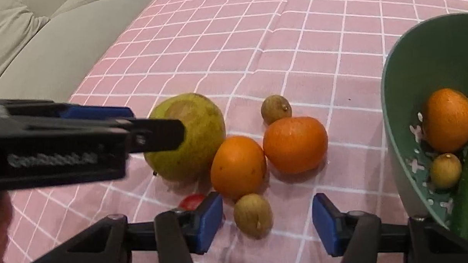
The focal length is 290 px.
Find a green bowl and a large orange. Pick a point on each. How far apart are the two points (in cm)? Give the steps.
Green bowl: at (455, 51), depth ≈ 18.3 cm
Large orange: at (296, 141), depth ≈ 18.7 cm
Gap in the image plane ≈ 14.3 cm
Depth gap = 18.7 − 18.3 = 0.4 cm
Straight-line distance = √(gap in the image plane² + depth gap²) = √(14.3² + 0.4²) = 14.3 cm
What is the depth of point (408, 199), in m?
0.122
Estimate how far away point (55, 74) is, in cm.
44.1
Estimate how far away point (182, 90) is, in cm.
30.0
